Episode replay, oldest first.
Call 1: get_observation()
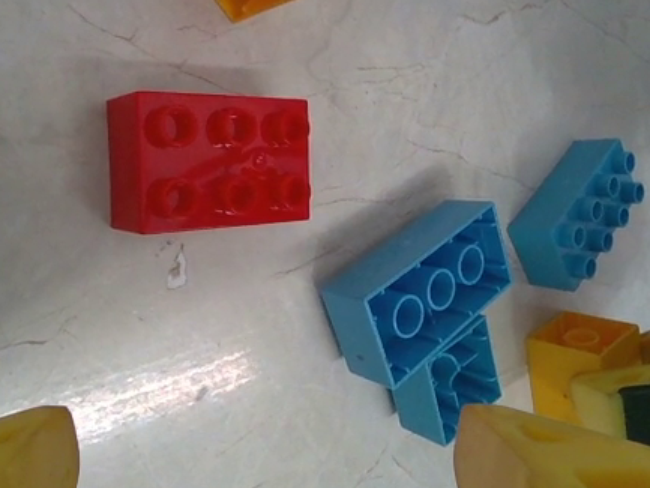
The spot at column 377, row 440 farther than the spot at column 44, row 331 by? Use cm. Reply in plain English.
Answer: Looks like 7.7 centimetres.
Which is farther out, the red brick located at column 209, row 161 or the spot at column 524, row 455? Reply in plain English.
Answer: The red brick located at column 209, row 161, I'd say.
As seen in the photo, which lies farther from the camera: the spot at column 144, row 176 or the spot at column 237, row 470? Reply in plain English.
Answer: The spot at column 237, row 470 is more distant.
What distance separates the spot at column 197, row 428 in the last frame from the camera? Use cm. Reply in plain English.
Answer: 16.2 centimetres or so.
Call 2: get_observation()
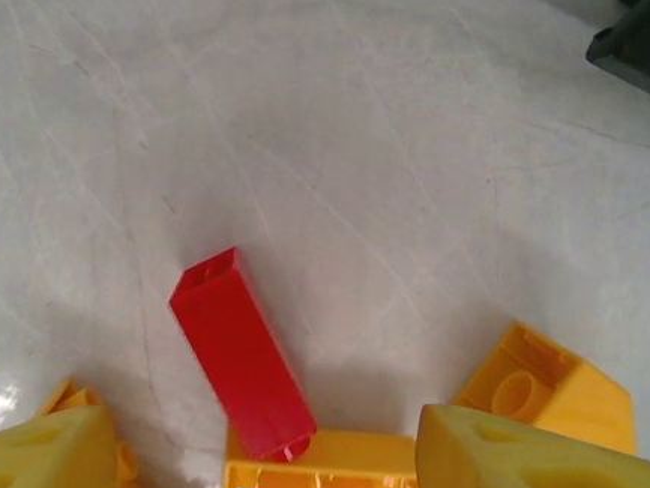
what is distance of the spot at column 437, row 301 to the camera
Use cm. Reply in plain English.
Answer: The spot at column 437, row 301 sits about 15.6 centimetres away.
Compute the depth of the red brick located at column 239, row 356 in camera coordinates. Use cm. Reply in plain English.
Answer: The red brick located at column 239, row 356 sits about 11.9 centimetres away.
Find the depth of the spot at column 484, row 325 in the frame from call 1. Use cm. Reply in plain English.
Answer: 20.4 centimetres or so.
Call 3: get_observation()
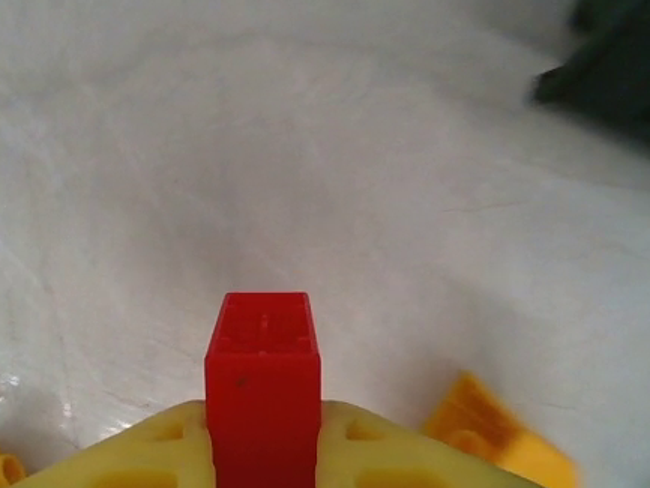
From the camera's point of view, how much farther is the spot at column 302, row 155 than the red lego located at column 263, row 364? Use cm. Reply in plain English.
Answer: 6.3 centimetres, approximately.
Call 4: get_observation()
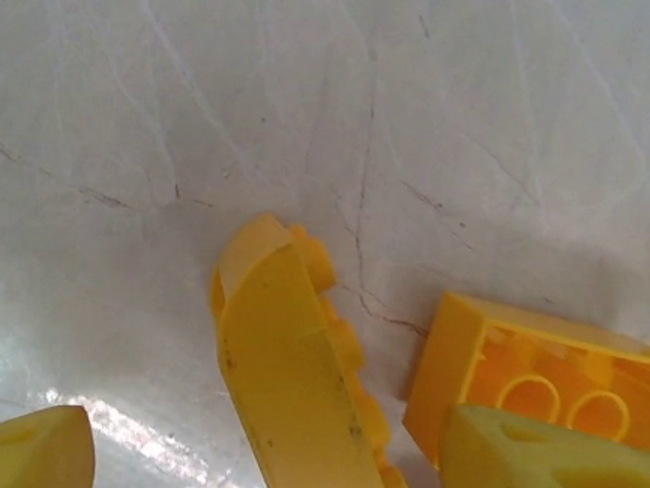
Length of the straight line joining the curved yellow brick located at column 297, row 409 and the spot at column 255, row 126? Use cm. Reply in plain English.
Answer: roughly 5.7 centimetres
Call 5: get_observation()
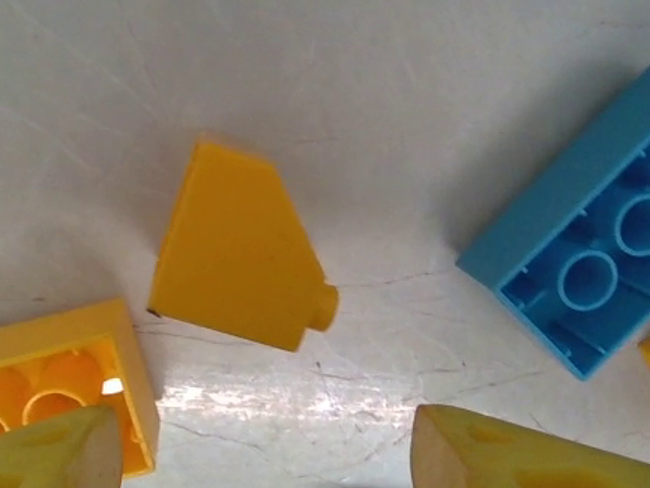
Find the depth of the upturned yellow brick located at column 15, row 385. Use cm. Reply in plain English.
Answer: Around 11.1 centimetres.
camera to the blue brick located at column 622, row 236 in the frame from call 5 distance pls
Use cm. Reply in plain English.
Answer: Roughly 13.2 centimetres from the viewpoint.
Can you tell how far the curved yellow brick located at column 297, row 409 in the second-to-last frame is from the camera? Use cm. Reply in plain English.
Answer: 10.1 centimetres.
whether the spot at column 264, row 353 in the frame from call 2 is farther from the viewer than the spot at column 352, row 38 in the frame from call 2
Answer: No
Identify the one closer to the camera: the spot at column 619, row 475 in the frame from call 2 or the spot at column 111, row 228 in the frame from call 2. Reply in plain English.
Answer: Looks like the spot at column 619, row 475 in the frame from call 2.
